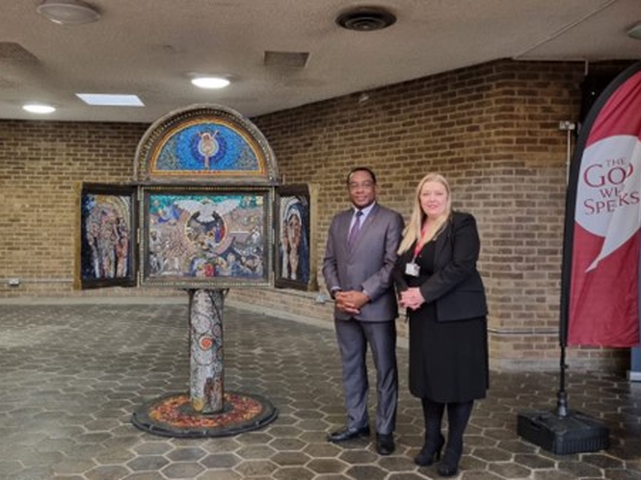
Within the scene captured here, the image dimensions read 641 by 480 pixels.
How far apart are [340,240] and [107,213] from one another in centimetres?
165

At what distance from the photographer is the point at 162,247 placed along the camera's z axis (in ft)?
14.7

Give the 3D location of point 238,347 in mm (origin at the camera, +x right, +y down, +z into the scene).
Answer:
(-959, 1246, 7214)

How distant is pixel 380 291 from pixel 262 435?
137 cm

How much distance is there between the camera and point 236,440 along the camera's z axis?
165 inches

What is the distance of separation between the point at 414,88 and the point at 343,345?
13.3 ft

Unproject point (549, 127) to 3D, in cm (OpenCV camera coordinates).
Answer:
(227, -112, 630)

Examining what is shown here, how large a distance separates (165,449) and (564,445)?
8.43 ft

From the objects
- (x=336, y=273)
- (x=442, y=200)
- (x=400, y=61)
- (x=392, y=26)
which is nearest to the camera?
(x=442, y=200)

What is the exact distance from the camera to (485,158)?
21.1 ft

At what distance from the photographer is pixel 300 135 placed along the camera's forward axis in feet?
29.8

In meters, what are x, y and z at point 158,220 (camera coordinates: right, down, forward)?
(-1.17, -0.14, 4.45)

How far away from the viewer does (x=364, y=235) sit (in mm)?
3991

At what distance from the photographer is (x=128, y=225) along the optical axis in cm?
441

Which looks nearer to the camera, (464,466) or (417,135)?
(464,466)

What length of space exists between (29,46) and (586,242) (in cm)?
506

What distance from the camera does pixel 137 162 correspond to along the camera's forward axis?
429 cm

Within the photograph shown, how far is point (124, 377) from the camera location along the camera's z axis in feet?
19.0

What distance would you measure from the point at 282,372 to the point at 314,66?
3178 millimetres

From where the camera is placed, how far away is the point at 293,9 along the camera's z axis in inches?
186

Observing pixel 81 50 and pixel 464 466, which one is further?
pixel 81 50

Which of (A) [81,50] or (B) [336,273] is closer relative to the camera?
(B) [336,273]

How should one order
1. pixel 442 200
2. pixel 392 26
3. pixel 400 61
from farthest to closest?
pixel 400 61
pixel 392 26
pixel 442 200
